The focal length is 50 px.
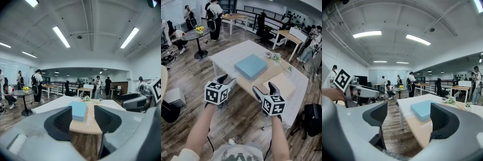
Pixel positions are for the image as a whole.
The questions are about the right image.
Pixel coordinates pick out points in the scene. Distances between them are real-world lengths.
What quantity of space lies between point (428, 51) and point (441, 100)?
13.067 feet

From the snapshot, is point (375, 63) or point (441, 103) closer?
point (441, 103)

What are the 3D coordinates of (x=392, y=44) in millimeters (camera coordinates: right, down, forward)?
(-758, -2613, 2978)

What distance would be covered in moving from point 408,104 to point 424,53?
4.535 metres

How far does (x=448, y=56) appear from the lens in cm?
168.2

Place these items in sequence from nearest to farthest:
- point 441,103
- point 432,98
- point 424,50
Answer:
1. point 441,103
2. point 432,98
3. point 424,50

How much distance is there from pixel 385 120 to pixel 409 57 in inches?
217.56

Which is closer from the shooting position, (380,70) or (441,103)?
(441,103)

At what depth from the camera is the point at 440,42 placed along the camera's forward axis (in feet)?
6.275

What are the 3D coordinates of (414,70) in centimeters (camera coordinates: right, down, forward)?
(152.7, -127.4, 567.2)

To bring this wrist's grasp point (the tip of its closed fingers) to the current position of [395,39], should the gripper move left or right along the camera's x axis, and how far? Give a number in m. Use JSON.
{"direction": "left", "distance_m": 0.527}

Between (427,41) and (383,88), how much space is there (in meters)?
5.099

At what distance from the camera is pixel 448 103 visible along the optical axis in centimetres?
45.3

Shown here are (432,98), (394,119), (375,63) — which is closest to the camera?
(432,98)

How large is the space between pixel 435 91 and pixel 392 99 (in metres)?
2.956

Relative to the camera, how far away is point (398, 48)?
3484 mm

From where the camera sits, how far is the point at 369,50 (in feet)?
11.110

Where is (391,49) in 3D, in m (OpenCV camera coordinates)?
(-1.023, -2.585, 3.611)

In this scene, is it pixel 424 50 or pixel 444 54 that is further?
pixel 424 50

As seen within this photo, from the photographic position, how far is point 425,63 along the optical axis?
3.659 meters

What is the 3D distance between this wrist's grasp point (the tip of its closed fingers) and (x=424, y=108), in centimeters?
44.8

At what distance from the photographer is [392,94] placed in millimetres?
2730

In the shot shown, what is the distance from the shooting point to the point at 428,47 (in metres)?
2.943

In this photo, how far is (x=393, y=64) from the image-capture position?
17.874 feet

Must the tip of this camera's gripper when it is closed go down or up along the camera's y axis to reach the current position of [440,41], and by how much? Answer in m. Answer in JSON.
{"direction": "up", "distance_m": 2.544}

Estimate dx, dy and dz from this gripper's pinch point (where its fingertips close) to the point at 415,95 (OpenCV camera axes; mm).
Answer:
(959, 1028, 3200)

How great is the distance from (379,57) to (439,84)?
586.6 cm
